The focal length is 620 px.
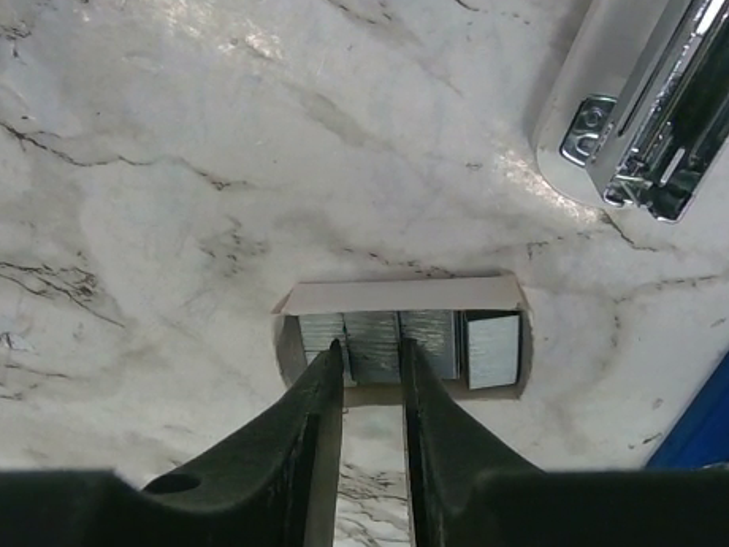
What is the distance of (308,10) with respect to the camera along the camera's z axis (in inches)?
4.71

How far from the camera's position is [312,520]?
88 millimetres

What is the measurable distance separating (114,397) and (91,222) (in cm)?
5.7

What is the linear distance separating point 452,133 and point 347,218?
0.03m

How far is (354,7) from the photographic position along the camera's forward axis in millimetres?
119

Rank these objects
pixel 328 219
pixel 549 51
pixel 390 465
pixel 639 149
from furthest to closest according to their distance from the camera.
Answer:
pixel 390 465, pixel 328 219, pixel 549 51, pixel 639 149

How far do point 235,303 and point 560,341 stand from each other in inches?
3.28

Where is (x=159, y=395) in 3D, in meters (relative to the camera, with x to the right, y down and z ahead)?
(-0.058, 0.035, 0.178)

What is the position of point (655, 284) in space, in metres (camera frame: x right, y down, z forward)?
(0.070, 0.003, 0.147)

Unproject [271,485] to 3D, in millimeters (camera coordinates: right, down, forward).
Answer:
(-11, 25, 72)

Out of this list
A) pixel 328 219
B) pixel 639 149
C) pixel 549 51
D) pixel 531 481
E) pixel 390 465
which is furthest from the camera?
pixel 390 465

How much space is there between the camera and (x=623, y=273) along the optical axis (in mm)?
146

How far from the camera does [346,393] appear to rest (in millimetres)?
157

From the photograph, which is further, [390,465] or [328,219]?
[390,465]

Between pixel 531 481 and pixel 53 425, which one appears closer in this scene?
pixel 531 481

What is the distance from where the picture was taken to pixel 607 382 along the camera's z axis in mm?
164

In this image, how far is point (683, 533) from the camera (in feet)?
0.10

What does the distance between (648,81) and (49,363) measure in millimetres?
163

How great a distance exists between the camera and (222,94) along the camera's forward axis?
0.426ft

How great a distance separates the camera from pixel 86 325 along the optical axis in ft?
0.55

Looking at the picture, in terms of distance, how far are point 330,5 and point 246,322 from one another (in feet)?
0.26

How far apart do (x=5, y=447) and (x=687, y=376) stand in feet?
0.66

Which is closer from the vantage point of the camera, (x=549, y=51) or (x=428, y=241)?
(x=549, y=51)
